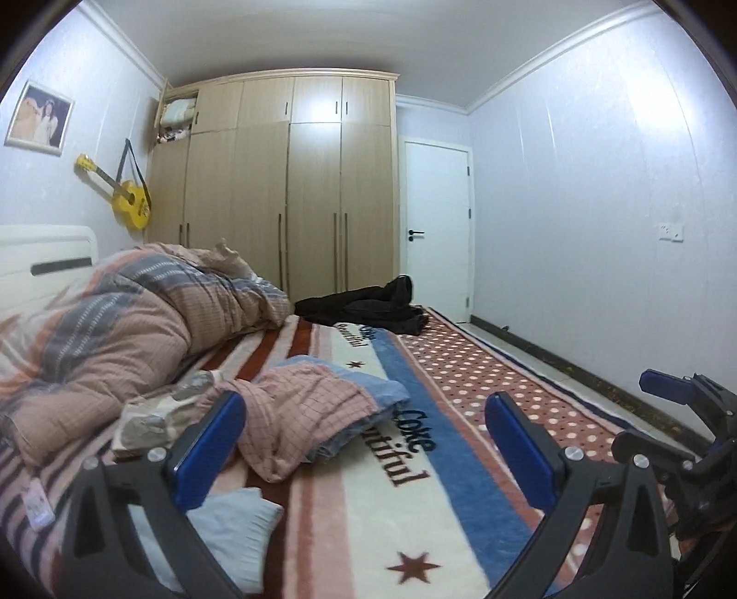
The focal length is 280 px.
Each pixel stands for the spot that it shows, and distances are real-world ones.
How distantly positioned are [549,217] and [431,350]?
171.2 cm

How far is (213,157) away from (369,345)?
197.6cm

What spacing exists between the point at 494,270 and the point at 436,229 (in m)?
0.743

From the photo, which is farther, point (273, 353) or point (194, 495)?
point (273, 353)

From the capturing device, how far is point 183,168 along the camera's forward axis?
5.664ft

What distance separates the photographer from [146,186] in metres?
1.671

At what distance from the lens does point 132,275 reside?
2.057 feet

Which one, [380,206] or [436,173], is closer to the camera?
[380,206]

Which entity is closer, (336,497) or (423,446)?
(336,497)

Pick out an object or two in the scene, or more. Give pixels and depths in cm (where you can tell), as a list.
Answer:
- black garment (369, 309): 118.3 cm
- wardrobe (286, 184): 194.2 cm
- striped bed blanket (414, 530): 26.9 cm
- bunched striped quilt (115, 323)
- folded light blue pants (231, 530): 23.0 cm
- white door (435, 221): 281.0 cm

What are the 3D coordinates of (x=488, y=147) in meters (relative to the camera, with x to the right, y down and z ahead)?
(1.264, -1.699, 2.384)

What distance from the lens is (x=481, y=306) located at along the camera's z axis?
2900 mm

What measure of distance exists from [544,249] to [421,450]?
6.851ft

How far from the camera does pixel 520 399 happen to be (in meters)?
0.547

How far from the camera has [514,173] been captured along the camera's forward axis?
2078mm

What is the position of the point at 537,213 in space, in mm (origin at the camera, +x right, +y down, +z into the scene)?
(1394, -795, 1896)

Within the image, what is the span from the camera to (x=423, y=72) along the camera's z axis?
190.9 cm

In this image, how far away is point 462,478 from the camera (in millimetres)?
352
